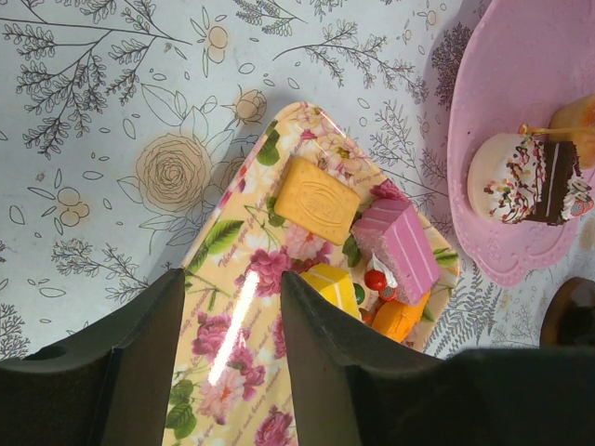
To reach the horizontal middle of the picture, the pink cake must slide left.
For the pink cake to get to the floral tray at pixel (x=230, y=401), it must be dragged across the image to the left.
The vertical direction in the picture that takes the pink cake to the floral tray at pixel (x=230, y=401) is down.
